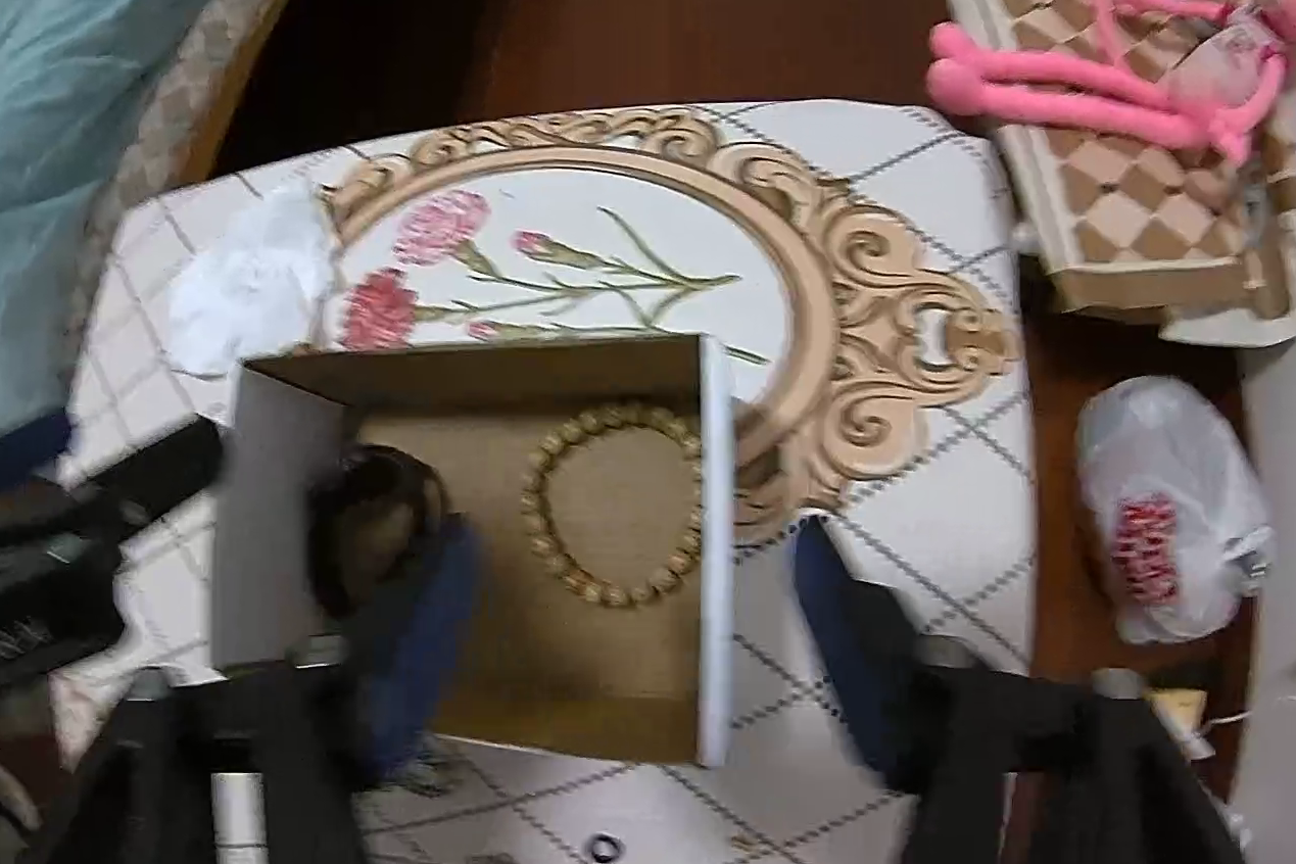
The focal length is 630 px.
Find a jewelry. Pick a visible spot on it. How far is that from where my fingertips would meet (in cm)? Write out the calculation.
Where the fingertips would meet: pixel (635, 539), depth ≈ 12.9 cm
Jewelry: pixel (604, 420), depth ≈ 23.6 cm
Forward = object depth - fingertip depth = 23.6 - 12.9 = 10.7 cm
Right of the fingertips ≈ -1.1 cm
Down from the fingertips ≈ -1.6 cm
Straight-line distance = sqrt(forward^2 + right^2 + down^2) = sqrt(10.7^2 + (-1.1)^2 + (-1.6)^2) = 10.9 cm
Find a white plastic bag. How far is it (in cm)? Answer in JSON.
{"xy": [1165, 475], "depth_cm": 43.6}
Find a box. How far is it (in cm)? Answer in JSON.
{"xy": [564, 673], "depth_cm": 21.9}
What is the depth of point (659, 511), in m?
0.23
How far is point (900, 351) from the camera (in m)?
0.23
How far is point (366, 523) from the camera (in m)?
0.25
